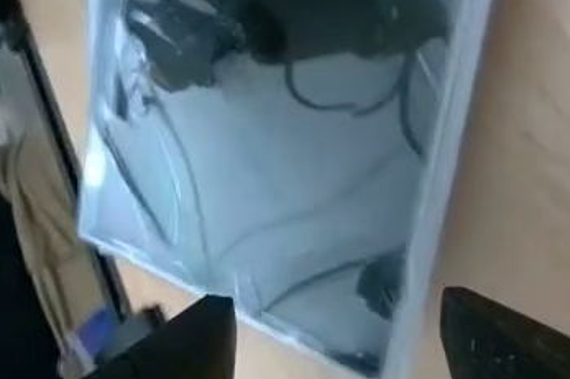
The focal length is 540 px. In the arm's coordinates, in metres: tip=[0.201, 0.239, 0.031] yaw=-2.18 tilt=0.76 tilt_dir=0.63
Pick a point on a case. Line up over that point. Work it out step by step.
Case: at (289, 30)
Spot straight below the gripper: (422, 276)
Gap right in the picture ≈ -0.034 m
Gap up in the picture ≈ 0.061 m
Picture right, in the arm's axes = (cos(yaw), sin(yaw)) = (cos(-2.18), sin(-2.18)) = (-0.572, -0.820)
Picture up, in the arm's axes = (-sin(yaw), cos(yaw)) = (0.820, -0.572)
Move = gap right × picture right + gap up × picture up = -0.034 × (-0.572, -0.820) + 0.061 × (0.820, -0.572) = (0.069, -0.007) m
Goal = tip + move = (0.201, 0.239) + (0.069, -0.007) = (0.270, 0.232) m
Length of the move = √(0.069² + (-0.007)²) = 0.069 m
Lined up already (within 0.02 m)? 0.069 ≥ 0.02, so no
